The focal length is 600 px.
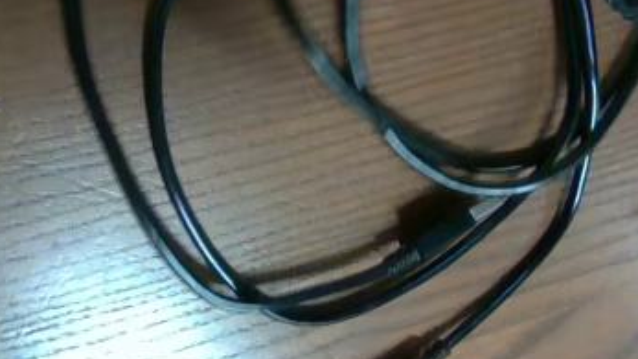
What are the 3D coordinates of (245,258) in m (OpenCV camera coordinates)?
(-0.023, 0.024, 0.178)

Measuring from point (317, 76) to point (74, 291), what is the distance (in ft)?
0.30

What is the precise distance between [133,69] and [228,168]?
3.8cm

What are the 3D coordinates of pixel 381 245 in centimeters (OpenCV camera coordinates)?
(2.0, 2.2, 19.9)

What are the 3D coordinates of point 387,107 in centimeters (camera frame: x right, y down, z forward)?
(2.0, -2.2, 18.8)

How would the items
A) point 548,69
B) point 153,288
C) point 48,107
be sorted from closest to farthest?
1. point 48,107
2. point 153,288
3. point 548,69

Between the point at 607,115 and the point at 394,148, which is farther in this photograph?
the point at 607,115

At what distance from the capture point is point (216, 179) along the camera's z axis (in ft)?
0.55

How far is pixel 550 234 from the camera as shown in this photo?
0.23m

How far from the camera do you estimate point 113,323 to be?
0.16 meters

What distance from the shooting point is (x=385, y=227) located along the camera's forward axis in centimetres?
19.8

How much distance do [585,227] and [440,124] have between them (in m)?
0.08

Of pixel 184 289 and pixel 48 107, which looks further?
pixel 184 289

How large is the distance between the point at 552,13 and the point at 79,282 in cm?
17.1

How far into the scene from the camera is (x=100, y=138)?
151mm

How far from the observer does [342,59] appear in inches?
7.00

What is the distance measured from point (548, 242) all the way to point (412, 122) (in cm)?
7.9

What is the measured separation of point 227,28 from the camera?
0.16 metres

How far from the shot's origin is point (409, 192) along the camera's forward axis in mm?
199

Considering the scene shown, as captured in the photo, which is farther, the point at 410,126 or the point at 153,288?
the point at 410,126

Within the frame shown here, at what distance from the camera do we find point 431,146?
0.652 feet

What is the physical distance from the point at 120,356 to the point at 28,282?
3.5 cm

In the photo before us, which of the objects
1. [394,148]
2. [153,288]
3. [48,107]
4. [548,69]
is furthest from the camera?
[548,69]
